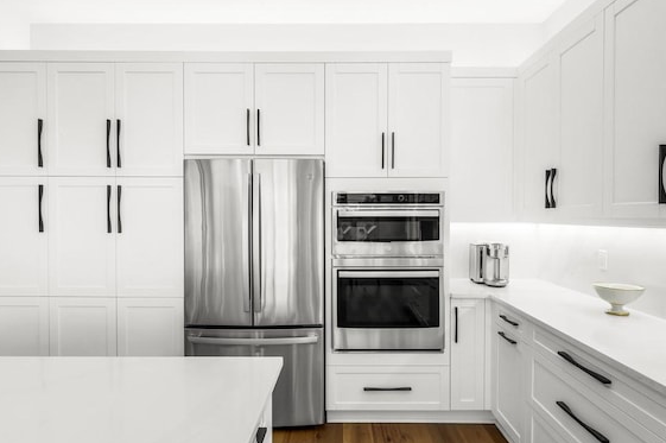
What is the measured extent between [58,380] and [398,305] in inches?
72.8

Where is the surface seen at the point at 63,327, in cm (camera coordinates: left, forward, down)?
(169, 266, 66)

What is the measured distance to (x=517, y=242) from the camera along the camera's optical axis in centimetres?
319

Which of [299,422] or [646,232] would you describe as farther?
[299,422]

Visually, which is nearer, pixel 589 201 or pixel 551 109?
pixel 589 201

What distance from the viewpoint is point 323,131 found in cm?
262

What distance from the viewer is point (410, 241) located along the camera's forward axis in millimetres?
2599

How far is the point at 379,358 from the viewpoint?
8.60 ft

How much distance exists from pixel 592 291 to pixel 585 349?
1.13m

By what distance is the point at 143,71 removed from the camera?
103 inches

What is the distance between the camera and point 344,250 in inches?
103

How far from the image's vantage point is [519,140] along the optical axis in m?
2.85

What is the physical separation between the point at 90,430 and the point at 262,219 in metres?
1.74

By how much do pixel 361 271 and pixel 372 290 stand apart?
0.45 ft

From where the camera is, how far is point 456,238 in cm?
319

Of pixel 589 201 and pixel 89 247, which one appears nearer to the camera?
pixel 589 201

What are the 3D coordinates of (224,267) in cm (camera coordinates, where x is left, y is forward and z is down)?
(66, 257, 28)

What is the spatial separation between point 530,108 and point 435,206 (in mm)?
918

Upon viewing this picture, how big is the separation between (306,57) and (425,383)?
217 centimetres

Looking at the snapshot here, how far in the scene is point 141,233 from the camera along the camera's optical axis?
8.63 feet

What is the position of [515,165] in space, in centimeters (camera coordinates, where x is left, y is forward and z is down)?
(-128, 288, -39)
